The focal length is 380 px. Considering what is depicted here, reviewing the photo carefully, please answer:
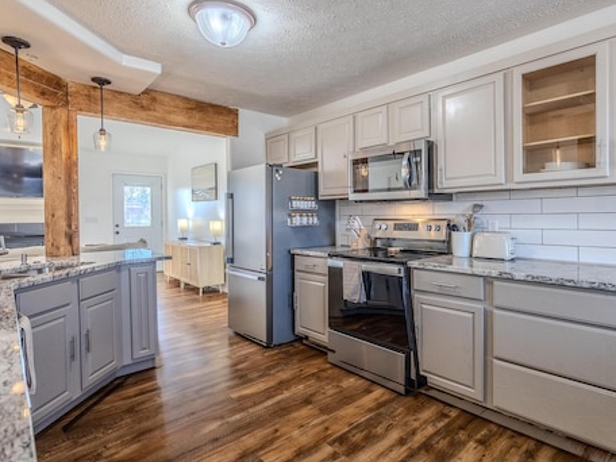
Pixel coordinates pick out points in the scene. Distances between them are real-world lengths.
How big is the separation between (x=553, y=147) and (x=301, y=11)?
1.66 metres

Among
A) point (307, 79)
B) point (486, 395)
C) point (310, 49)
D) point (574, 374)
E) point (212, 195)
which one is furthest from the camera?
point (212, 195)

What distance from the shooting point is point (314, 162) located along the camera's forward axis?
3.92 metres

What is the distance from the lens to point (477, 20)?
2157 mm

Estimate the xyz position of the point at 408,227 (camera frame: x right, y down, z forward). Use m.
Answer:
(0.82, -0.03, 3.05)

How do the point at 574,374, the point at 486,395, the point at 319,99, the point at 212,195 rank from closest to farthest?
1. the point at 574,374
2. the point at 486,395
3. the point at 319,99
4. the point at 212,195

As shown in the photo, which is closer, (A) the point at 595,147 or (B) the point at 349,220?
(A) the point at 595,147

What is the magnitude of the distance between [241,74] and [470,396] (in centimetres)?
279

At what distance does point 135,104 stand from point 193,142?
316 cm

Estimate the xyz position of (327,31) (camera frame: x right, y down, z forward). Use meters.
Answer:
(0.13, -1.23, 2.32)

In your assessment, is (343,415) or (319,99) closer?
(343,415)

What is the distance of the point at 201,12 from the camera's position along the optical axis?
6.68 ft

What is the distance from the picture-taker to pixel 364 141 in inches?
124

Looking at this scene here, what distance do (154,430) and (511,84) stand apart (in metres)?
2.88

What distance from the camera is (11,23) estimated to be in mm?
2118

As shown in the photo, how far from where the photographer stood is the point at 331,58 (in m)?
2.73

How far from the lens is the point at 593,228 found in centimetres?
217

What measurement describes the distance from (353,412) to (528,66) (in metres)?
2.31

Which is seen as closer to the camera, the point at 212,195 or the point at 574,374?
the point at 574,374

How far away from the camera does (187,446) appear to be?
80.9 inches

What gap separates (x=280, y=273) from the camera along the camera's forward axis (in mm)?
3462

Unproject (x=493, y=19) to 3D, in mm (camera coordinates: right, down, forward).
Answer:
(1093, -1243, 2139)

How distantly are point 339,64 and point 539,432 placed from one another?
267cm
